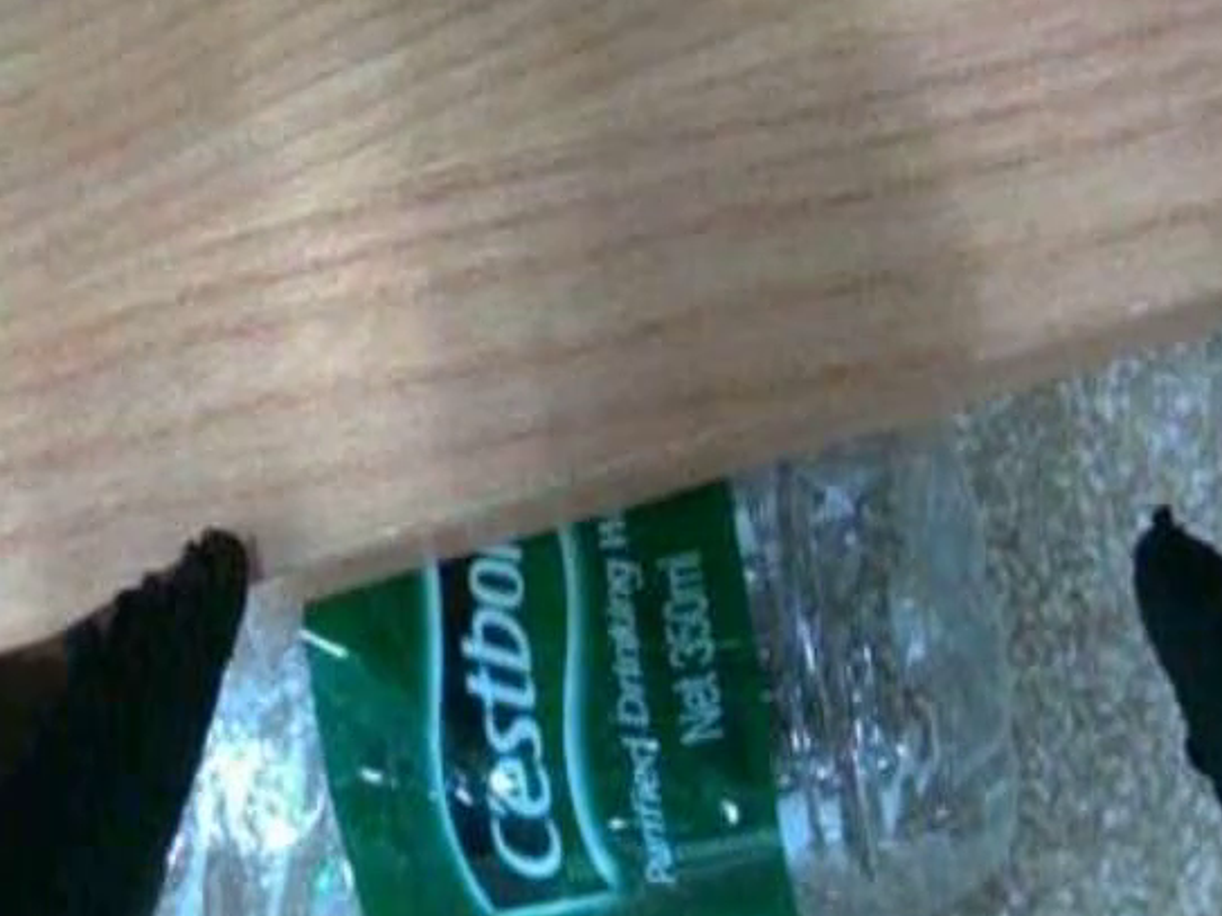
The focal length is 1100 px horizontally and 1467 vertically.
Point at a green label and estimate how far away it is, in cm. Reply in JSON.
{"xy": [543, 707], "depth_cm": 13.1}
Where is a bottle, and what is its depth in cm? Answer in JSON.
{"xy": [777, 692], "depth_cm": 13.0}
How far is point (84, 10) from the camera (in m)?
0.137
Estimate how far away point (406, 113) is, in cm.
13.0
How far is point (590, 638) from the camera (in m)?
0.130
